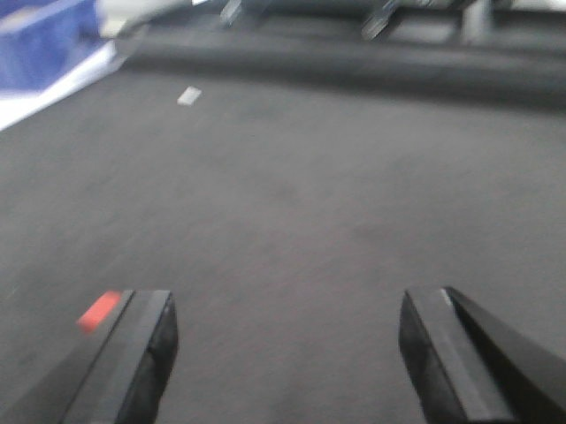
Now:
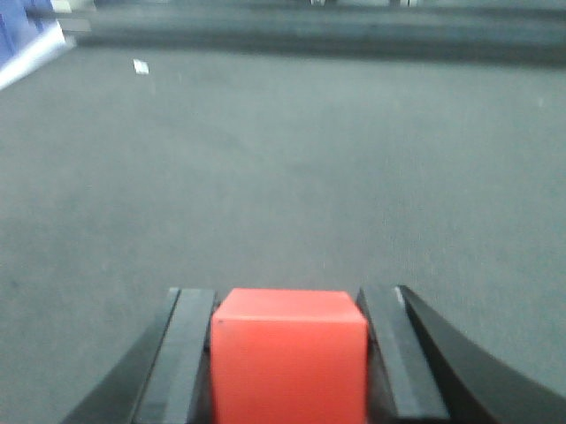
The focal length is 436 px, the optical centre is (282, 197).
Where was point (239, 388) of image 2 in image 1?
out of view
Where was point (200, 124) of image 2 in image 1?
[249, 168]
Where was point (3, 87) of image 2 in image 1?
[44, 109]
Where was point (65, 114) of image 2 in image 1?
[105, 145]
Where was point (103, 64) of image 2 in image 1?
[150, 91]
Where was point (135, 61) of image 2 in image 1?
[184, 88]
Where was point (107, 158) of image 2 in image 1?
[145, 202]
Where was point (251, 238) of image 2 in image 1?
[307, 325]
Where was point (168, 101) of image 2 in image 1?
[216, 137]
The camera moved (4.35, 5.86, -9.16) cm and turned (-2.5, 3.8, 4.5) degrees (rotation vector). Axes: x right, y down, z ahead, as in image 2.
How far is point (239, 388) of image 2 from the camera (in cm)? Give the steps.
Match in image 1: out of view, so can't triangulate
Depth ≈ 9.6 cm
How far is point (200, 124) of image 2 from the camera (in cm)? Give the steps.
Match in image 1: (249, 168)
Lens distortion: small
Without the rotation = (249, 168) rotated by (2.5, -3.8, -4.5) degrees = (217, 152)
Shift in y = 152 − 124 = 28 px
Pixels from centre = 152 − 197 = -45 px
Depth = (focal length × move down − pixels from centre × move ahead) / shift = (436 × 5.86 − (-45) × (-9.16)) / 28 = (2554.96 − 412.2) / 28 = 2142.76 / 28 = 76.5 cm
